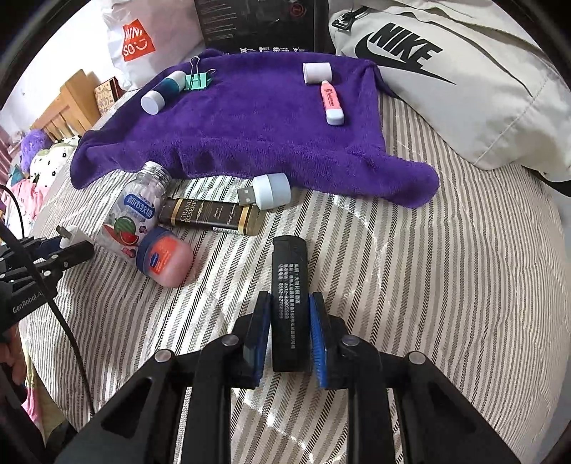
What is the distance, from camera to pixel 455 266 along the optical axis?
0.128m

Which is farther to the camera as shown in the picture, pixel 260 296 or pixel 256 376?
pixel 260 296

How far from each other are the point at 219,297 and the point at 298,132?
151 mm

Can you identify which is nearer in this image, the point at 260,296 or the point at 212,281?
the point at 260,296

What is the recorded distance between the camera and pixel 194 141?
0.450ft

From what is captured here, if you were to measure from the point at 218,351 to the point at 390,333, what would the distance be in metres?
0.100

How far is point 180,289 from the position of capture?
0.133 m

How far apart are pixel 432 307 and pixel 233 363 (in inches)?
4.89

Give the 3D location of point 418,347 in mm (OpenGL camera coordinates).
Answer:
(81, -66, -110)

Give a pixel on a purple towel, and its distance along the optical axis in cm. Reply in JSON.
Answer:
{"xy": [250, 125], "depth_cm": 18.9}

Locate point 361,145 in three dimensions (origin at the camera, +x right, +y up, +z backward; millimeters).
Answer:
(47, 63, -128)

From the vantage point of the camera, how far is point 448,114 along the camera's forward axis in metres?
0.151

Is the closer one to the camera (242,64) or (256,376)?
(256,376)

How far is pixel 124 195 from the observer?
12.7 centimetres

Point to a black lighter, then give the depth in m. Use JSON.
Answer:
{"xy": [289, 286], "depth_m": 0.118}

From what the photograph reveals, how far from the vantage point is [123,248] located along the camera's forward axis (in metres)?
0.123

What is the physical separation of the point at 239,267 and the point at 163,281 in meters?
0.051

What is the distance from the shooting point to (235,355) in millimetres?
70

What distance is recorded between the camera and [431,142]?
7.11 inches
